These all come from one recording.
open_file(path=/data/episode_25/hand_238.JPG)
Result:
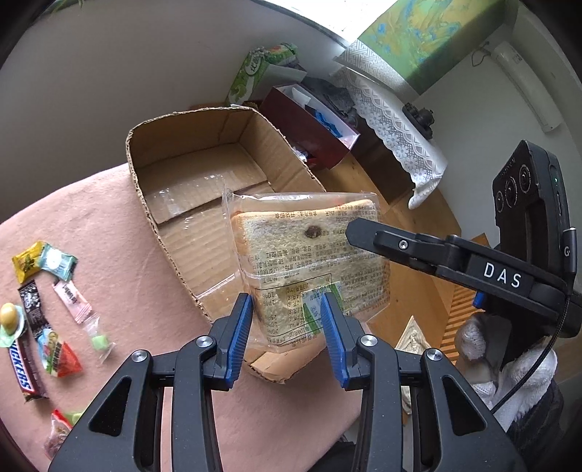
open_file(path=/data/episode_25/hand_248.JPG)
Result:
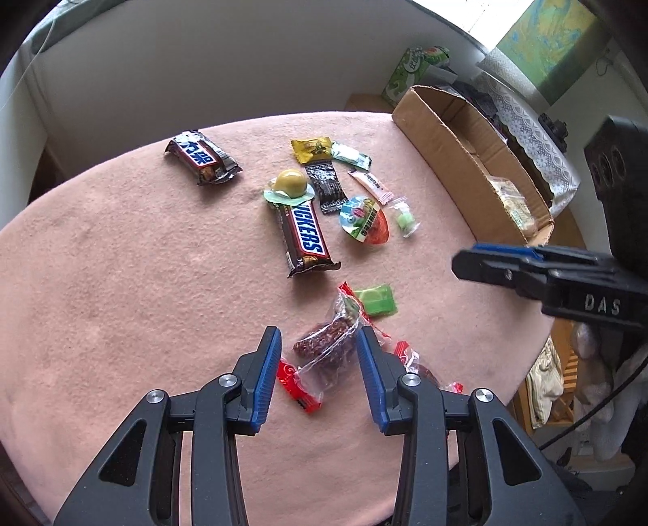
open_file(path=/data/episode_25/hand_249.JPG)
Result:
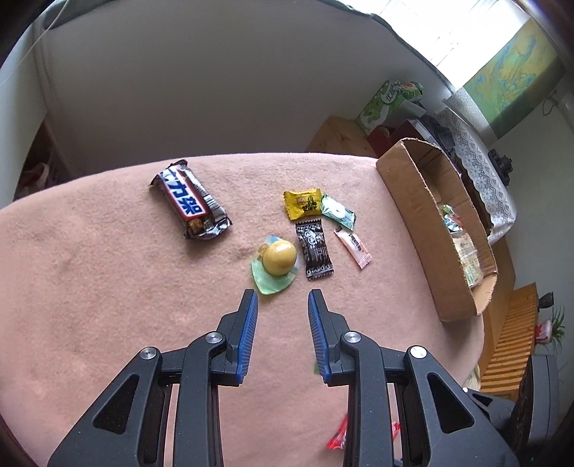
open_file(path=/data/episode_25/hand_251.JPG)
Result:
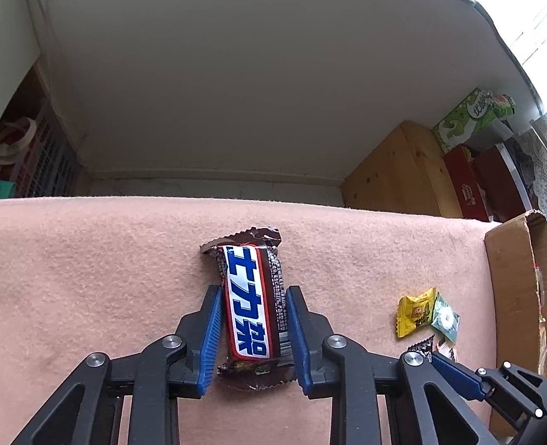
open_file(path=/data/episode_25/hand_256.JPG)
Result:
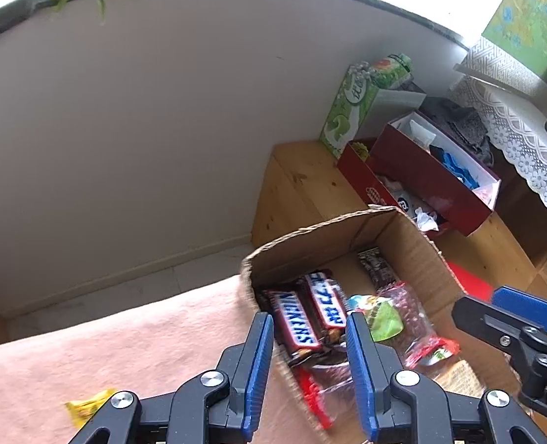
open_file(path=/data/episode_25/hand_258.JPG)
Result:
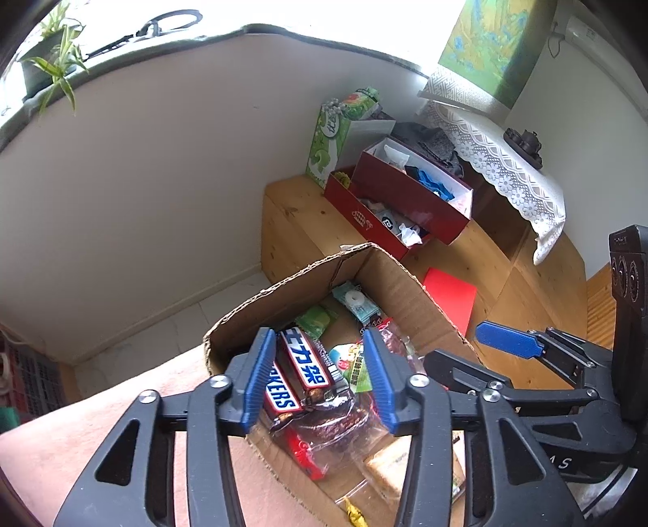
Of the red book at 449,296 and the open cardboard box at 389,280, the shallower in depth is the open cardboard box.
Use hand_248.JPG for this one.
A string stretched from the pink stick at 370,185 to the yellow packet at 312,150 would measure 6.7 centimeters.
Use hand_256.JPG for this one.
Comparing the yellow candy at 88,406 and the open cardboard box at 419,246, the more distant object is the open cardboard box.
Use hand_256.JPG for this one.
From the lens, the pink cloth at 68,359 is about 18.8 centimeters away.
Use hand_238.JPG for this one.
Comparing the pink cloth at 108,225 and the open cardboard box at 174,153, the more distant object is the open cardboard box.
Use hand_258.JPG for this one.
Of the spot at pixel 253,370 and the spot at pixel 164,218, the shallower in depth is the spot at pixel 253,370.
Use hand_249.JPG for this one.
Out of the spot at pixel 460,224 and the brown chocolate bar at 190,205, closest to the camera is the brown chocolate bar at 190,205.
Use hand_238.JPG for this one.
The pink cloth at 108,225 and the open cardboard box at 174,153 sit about 11.4 centimeters from each other.
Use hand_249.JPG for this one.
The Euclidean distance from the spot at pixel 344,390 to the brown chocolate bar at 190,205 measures 20.9 centimeters.
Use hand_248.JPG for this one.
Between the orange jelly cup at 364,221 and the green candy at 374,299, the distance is 6.4 centimeters.
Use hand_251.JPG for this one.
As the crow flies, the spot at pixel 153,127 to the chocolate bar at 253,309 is 65.1 centimeters.
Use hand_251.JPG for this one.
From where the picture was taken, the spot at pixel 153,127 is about 60.2 centimeters away.
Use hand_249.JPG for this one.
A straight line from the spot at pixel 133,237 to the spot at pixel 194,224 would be 5.5 centimeters long.
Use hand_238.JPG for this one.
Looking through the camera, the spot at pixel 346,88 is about 82.3 centimeters away.
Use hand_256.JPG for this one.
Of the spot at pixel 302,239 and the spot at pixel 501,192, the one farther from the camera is the spot at pixel 501,192.
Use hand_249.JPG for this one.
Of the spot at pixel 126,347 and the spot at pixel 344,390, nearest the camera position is the spot at pixel 126,347.
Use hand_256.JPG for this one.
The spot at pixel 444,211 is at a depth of 62.2 centimeters.
